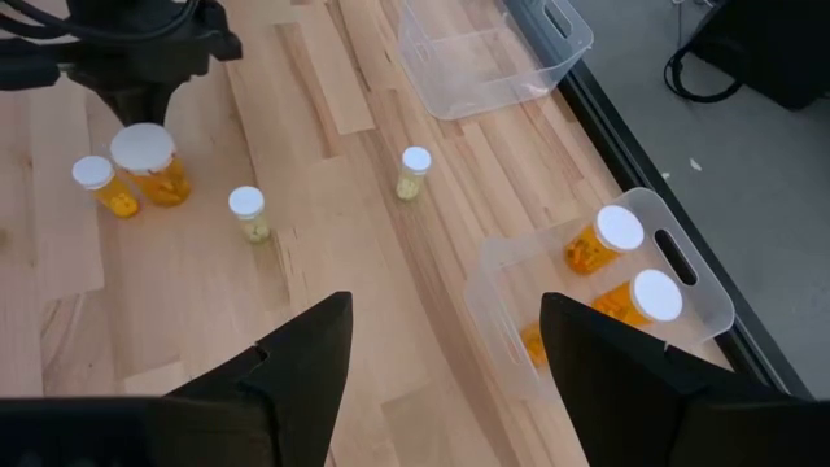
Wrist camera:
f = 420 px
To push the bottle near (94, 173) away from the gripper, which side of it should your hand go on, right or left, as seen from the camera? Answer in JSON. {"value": "right"}
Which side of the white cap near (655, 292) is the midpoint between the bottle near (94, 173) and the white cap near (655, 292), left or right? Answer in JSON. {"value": "left"}
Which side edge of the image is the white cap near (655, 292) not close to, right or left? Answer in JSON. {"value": "left"}
